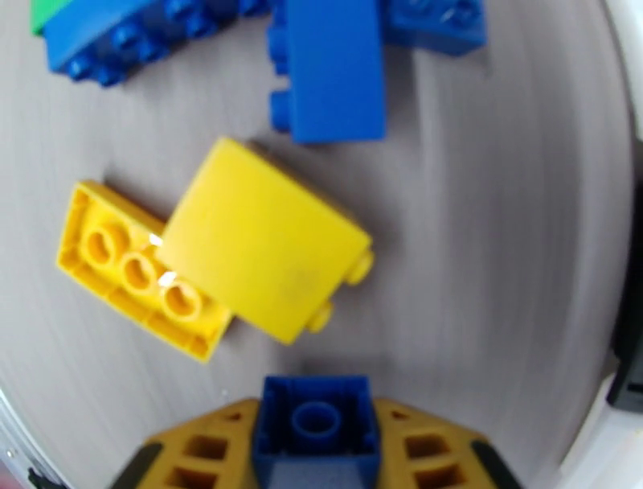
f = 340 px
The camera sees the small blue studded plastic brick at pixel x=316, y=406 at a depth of 8.5 centimetres.
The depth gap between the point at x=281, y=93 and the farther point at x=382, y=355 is 5.1 centimetres.
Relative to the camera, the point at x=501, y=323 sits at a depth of 11.6 centimetres.
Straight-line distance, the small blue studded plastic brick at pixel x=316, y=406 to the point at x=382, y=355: 4.0 centimetres.
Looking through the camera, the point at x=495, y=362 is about 12.2 centimetres away.
